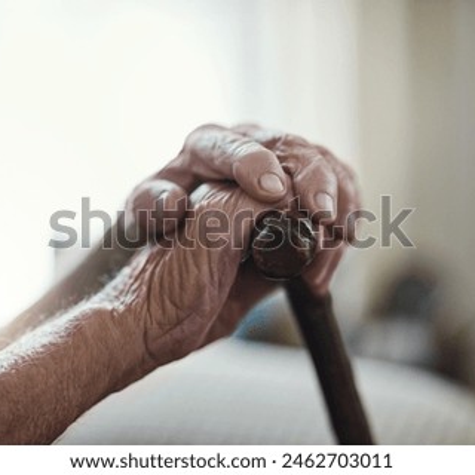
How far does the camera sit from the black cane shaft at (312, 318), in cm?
82.7 cm
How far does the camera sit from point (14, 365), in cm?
78.9 cm
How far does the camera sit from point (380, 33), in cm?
99.1 cm
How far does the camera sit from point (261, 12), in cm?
97.2 cm
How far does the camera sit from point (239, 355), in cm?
102.6 cm
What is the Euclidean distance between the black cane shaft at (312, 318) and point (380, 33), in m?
0.281 m
